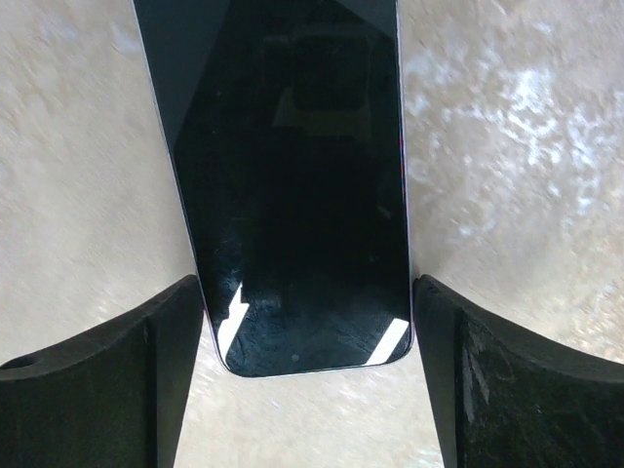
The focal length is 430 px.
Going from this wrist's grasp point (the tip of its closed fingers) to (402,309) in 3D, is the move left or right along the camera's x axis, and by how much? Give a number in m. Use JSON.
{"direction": "right", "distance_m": 0.033}

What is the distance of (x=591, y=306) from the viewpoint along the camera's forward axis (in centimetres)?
15.5

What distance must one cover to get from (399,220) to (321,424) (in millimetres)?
98

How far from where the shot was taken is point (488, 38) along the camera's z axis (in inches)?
4.82

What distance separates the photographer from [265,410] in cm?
17.5

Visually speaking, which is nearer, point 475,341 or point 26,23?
point 475,341

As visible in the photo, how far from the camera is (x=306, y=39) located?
0.395 feet

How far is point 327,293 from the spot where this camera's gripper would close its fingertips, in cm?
0.8

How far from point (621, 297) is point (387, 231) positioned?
3.69 inches

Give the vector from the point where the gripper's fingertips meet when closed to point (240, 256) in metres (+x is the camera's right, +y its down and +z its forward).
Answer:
(-0.022, -0.010, -0.009)

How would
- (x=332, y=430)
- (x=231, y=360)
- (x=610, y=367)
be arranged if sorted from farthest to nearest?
(x=332, y=430)
(x=231, y=360)
(x=610, y=367)

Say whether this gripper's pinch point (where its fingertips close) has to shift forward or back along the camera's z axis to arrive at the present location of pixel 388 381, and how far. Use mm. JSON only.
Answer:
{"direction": "forward", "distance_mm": 20}

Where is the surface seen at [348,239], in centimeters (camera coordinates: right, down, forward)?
(1.2, 0.2, 13.9)

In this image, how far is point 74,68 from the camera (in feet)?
0.417

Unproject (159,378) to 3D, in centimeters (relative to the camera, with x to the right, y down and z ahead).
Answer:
(-3.8, 3.6, 10.4)

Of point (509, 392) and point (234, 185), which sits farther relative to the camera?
point (234, 185)

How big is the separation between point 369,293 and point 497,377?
6.7cm

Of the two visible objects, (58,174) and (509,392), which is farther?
(58,174)

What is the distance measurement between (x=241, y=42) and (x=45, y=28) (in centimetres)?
5.8

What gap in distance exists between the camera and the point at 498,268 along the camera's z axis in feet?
0.491

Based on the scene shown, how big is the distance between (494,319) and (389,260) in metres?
0.046

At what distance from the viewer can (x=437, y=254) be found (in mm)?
148

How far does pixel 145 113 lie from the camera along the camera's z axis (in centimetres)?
13.2

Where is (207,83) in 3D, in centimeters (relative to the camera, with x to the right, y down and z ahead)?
(-3.1, -4.4, 12.4)

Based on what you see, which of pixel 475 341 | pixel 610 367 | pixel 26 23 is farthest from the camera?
pixel 26 23

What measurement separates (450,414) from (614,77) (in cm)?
11.0

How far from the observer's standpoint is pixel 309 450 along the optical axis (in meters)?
0.184
